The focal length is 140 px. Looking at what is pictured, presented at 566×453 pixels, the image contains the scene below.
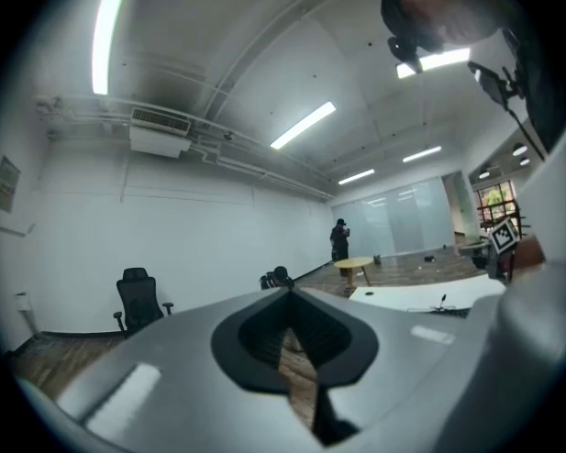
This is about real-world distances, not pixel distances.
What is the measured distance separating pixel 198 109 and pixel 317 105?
2.01 meters

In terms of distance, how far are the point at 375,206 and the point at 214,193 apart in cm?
478.7

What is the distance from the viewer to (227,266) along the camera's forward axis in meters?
2.36

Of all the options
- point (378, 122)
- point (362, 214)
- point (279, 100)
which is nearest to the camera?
point (279, 100)

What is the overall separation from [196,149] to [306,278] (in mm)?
3743

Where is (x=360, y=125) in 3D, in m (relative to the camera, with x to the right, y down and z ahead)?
(1.782, -2.353, 2.549)

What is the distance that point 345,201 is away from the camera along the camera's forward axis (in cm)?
491.3

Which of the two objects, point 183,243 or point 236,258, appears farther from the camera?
point 236,258

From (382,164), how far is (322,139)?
2579mm

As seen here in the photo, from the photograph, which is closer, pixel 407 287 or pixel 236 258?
pixel 407 287

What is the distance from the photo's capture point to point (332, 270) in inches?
156.48

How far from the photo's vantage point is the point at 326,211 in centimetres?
534.2

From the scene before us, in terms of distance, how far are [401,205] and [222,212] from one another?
506.1cm

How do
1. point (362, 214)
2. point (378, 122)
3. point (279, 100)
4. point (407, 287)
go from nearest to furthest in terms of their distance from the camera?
point (407, 287) → point (279, 100) → point (378, 122) → point (362, 214)

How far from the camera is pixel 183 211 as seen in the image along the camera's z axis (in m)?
1.98

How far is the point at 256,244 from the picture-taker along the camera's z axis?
9.459ft

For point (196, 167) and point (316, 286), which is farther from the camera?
point (316, 286)

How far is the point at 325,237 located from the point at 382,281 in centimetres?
277.2

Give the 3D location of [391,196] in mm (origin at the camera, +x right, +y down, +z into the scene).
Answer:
(3559, -975, 3847)

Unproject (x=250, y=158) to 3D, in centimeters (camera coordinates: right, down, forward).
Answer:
(-73.6, -156.0, 294.9)

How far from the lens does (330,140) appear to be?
3.14 meters

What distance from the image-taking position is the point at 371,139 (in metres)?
3.11

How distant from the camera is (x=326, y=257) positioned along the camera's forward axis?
473.5cm
